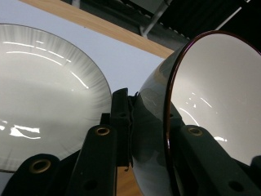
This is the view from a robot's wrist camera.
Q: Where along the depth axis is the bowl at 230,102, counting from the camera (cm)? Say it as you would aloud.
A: eighteen centimetres
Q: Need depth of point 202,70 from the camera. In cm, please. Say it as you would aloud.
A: seventeen centimetres
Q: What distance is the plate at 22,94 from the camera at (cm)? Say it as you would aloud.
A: nineteen centimetres
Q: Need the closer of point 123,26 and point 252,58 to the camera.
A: point 252,58
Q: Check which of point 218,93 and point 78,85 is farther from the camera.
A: point 78,85
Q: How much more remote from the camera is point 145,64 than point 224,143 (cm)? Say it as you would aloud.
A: twenty-one centimetres
